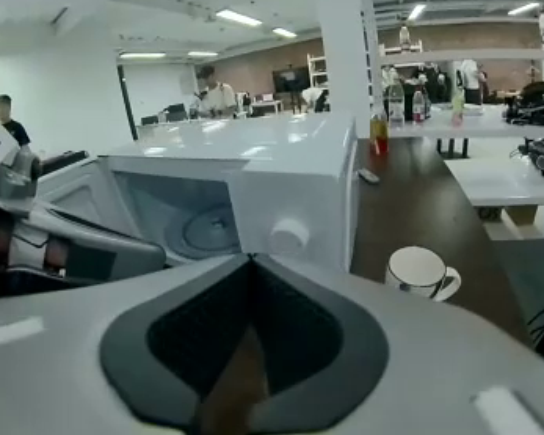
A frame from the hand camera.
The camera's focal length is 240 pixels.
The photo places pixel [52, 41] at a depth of 180.3 centimeters.
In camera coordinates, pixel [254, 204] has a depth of 24.5 centimeters.
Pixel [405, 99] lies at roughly 108.4 centimeters from the camera.
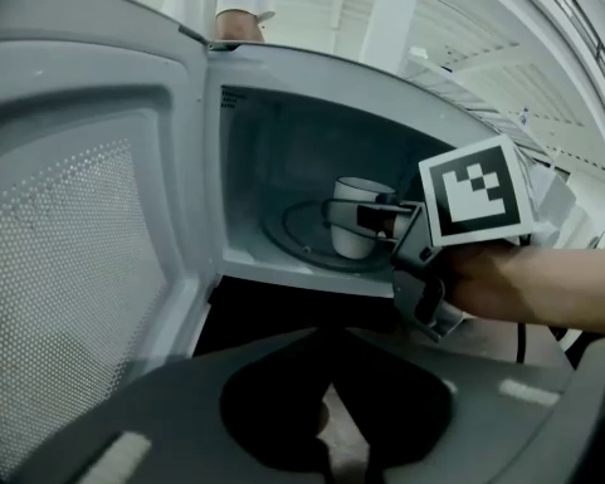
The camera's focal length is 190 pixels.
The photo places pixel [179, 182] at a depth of 12.5 centimeters.
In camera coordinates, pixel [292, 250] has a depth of 24.6 centimeters.
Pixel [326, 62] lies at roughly 10.1 centimeters from the camera.
